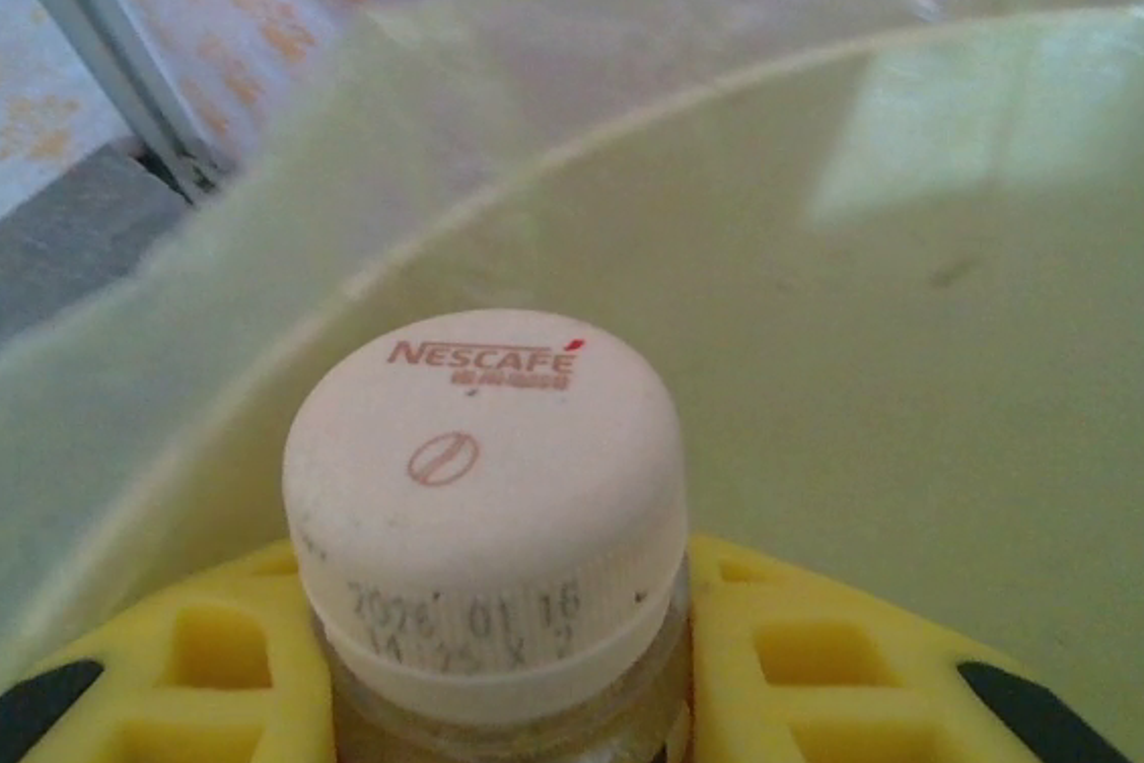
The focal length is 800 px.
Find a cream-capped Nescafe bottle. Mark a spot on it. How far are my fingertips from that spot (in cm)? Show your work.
Where the fingertips would meet: pixel (528, 573), depth ≈ 9.3 cm
Cream-capped Nescafe bottle: pixel (487, 514), depth ≈ 5.7 cm
Forward = object depth - fingertip depth = 5.7 - 9.3 = -3.6 cm
Right of the fingertips ≈ -0.3 cm
Down from the fingertips ≈ -1.8 cm
Total distance = √(forward² + right² + down²) = √((-3.6)² + (-0.3)² + (-1.8)²) = 4.0 cm
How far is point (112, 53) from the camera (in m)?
0.500
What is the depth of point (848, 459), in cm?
17.0
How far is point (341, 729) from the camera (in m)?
0.059
